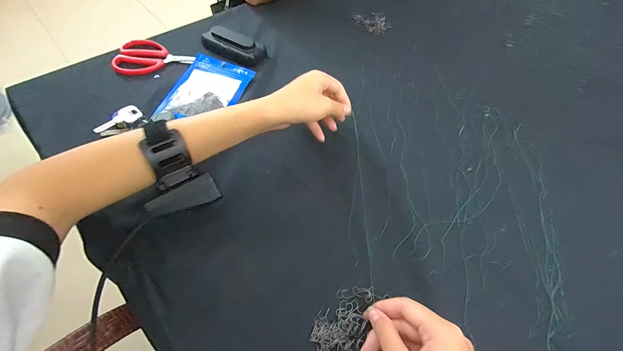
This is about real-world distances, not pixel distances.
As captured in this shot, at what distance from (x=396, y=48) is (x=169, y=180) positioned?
0.452m

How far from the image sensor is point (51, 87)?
0.377 metres

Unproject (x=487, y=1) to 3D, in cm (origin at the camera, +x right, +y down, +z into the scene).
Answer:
(41.5, -41.0, 62.6)

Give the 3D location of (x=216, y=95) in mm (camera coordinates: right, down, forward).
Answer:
(-138, -116, 385)

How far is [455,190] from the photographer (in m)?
0.343

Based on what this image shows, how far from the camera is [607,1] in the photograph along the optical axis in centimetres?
67.6

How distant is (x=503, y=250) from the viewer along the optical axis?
29.9 cm

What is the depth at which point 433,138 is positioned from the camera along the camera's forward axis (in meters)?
0.388

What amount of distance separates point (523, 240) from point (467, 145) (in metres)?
0.141

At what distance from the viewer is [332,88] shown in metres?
0.330

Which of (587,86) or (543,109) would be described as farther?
(587,86)

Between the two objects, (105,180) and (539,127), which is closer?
(105,180)

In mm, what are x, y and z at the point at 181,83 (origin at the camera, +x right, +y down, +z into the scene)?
(-194, -136, 393)

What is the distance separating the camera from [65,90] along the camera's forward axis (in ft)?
1.235

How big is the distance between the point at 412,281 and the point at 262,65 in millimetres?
384

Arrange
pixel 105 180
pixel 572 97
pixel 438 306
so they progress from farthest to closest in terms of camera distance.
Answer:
pixel 572 97 → pixel 438 306 → pixel 105 180

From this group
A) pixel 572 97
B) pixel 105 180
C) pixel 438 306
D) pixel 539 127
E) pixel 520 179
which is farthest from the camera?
pixel 572 97

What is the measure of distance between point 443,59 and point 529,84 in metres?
0.150

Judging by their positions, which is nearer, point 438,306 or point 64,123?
point 438,306

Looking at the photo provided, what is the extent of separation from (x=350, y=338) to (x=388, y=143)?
24.5 centimetres

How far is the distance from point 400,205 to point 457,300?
0.112m

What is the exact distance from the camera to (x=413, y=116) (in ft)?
1.331

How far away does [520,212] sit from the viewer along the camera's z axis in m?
0.329
